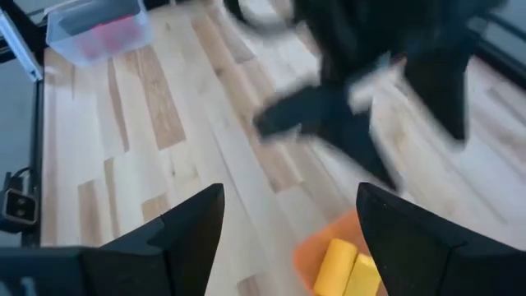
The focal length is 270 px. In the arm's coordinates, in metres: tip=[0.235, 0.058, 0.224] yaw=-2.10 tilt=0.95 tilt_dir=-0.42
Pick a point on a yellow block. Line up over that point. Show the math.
Yellow block: at (342, 251)
Spot straight below the gripper: (305, 278)
Gap right in the image ≈ 0.041 m
Gap up in the image ≈ 0.021 m
Image right, in the arm's axes = (cos(yaw), sin(yaw)) = (cos(-2.10), sin(-2.10)) = (-0.505, -0.863)
Image up, in the arm's axes = (-sin(yaw), cos(yaw)) = (0.863, -0.505)
Move = gap right × image right + gap up × image up = 0.041 × (-0.505, -0.863) + 0.021 × (0.863, -0.505) = (-0.003, -0.046) m
Goal = tip + move = (0.235, 0.058) + (-0.003, -0.046) = (0.232, 0.012) m
Length of the move = √((-0.003)² + (-0.046)²) = 0.046 m
Already lined up (within 0.02 m)? 0.046 ≥ 0.02, so no
